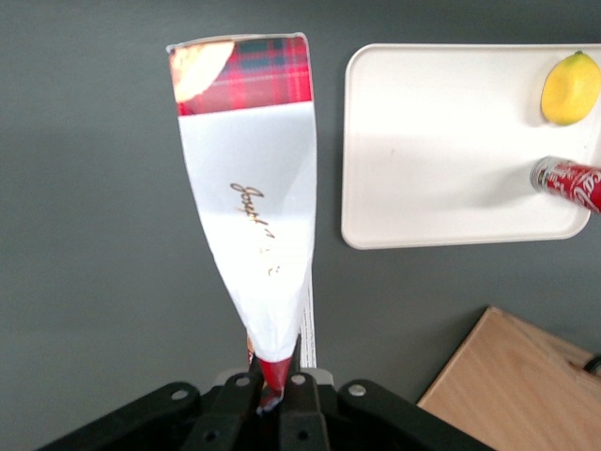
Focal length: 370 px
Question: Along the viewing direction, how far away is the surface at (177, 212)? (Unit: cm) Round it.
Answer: About 49 cm.

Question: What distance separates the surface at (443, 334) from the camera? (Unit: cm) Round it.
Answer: About 60 cm.

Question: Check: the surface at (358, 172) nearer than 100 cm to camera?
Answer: Yes.

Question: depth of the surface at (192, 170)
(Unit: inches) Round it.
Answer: About 4 in.

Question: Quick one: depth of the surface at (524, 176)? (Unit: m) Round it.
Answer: About 0.51 m.

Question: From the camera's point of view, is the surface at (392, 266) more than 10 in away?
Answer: Yes.

